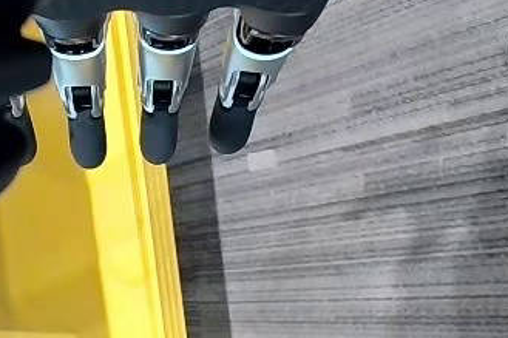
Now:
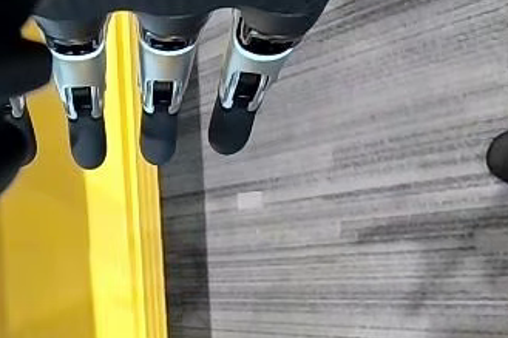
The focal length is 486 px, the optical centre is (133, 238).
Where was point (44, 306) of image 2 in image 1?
[48, 289]
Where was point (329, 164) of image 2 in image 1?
[348, 112]
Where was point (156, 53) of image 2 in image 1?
on the gripper
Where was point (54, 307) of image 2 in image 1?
[60, 289]
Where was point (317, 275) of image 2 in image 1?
[340, 234]
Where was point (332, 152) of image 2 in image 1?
[351, 98]
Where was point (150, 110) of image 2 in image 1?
on the gripper
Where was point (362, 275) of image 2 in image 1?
[390, 230]
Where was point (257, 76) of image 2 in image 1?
on the gripper
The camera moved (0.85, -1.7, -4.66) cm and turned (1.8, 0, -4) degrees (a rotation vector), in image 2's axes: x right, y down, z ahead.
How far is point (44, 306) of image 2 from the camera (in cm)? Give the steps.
In image 1: (48, 289)
Lens distortion: small
Corrected for the turn = (48, 289) rotated by (-1.8, 0, 4) degrees = (44, 298)
Parallax in y = 298 - 306 = -8 px, too small to triangulate
Depth ~ 69.4 cm
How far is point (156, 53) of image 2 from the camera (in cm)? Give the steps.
In image 1: it moves with the camera, so can't triangulate
Depth ~ 15.2 cm
